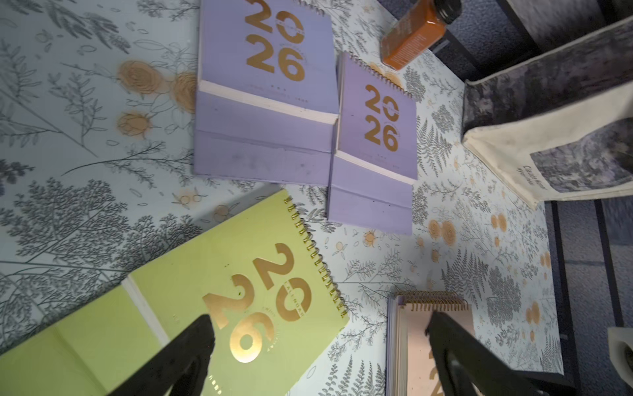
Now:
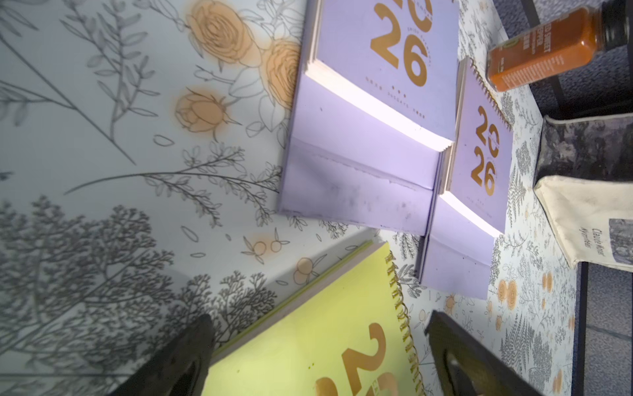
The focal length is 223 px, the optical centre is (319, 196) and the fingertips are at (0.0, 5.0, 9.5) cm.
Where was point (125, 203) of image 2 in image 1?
[94, 178]
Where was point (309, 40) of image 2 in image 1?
[197, 70]
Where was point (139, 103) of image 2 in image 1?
[95, 124]
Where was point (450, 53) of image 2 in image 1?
[325, 53]
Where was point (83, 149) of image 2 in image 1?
[68, 152]
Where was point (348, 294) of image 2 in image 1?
[252, 223]
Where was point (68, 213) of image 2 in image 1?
[64, 184]
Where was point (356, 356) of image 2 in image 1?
[265, 263]
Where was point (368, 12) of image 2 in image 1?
[241, 42]
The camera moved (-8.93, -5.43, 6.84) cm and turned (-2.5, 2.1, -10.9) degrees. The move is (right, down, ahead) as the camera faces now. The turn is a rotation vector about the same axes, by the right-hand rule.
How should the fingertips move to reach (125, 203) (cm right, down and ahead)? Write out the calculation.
In image 1: (94, 178)
Lens distortion: small
Without the rotation = (94, 178) rotated by (2.5, -2.1, 10.9) degrees = (84, 122)
Parallax in y = 122 - 203 = -81 px
Pixels from centre = 122 - 196 = -74 px
Depth = (focal length * move down - pixels from centre * move ahead) / parallax = (223 * (-5.43) - (-74) * 6.84) / (-81) = (-1210.89 - (-506.16)) / (-81) = -704.73 / (-81) = 8.7 cm
Right of the camera = (x - centre x) * depth / focal length = (125 - 319) * 8.7 / 223 = -7.6 cm
Down from the camera = (y - centre y) * depth / focal length = (203 - 196) * 8.7 / 223 = 0.3 cm
Offset = (right, down, depth) - fingertips = (-7.6, 0.3, 8.7) - (0.0, 5.0, 9.5) = (-7.6, -4.7, -0.8) cm
If I closed now, would that point be between the fingertips? no
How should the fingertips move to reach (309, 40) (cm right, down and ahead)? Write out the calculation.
In image 1: (197, 70)
Lens distortion: small
Without the rotation = (197, 70) rotated by (2.5, -2.1, 10.9) degrees = (211, 31)
Parallax in x = 211 - 309 = -98 px
Pixels from centre = 211 - 319 = -108 px
Depth = (focal length * move right - pixels from centre * move ahead) / parallax = (223 * (-8.93) - (-108) * 6.84) / (-98) = (-1991.39 - (-738.72)) / (-98) = -1252.67 / (-98) = 12.8 cm
Right of the camera ≈ -0.6 cm
Down from the camera ≈ -8.4 cm
Offset = (right, down, depth) - fingertips = (-0.6, -8.4, 12.8) - (0.0, 5.0, 9.5) = (-0.6, -13.4, 3.3) cm
If I closed now, would that point be between the fingertips? no
